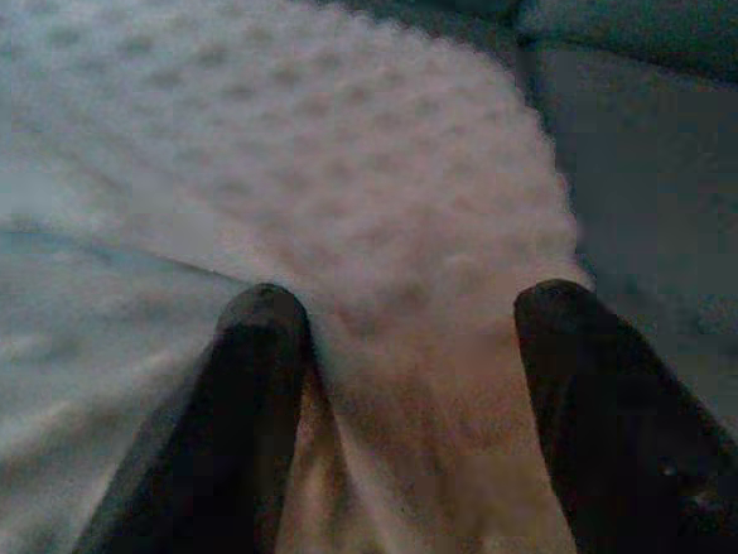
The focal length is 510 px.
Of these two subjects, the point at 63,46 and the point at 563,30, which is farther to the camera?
the point at 563,30

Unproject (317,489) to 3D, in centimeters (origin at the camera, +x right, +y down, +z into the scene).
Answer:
(-0.9, 3.7, 9.1)

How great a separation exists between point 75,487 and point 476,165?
12.3 centimetres

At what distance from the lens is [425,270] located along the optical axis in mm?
115

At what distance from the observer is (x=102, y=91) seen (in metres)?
0.139

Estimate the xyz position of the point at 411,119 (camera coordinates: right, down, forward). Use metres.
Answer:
(0.013, -0.049, 0.159)

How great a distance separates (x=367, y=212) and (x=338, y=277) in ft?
0.079

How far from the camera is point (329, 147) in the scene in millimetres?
142

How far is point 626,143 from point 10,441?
34.2 cm

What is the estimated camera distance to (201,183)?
119mm

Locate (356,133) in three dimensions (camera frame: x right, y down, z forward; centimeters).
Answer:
(-0.4, -4.2, 14.9)

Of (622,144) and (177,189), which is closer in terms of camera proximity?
(177,189)

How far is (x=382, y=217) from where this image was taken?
0.407 feet

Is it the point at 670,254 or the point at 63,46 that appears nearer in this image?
the point at 63,46

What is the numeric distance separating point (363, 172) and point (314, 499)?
82 mm

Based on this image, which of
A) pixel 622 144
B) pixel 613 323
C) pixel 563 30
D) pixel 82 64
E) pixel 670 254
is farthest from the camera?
pixel 563 30

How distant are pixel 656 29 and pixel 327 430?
46.9cm

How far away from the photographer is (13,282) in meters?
0.099

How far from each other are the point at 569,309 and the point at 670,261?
212mm

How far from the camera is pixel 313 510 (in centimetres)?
8.9

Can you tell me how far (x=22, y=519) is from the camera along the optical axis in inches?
3.23

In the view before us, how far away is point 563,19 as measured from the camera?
0.423 metres

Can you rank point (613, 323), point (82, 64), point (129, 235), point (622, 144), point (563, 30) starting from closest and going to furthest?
1. point (613, 323)
2. point (129, 235)
3. point (82, 64)
4. point (622, 144)
5. point (563, 30)
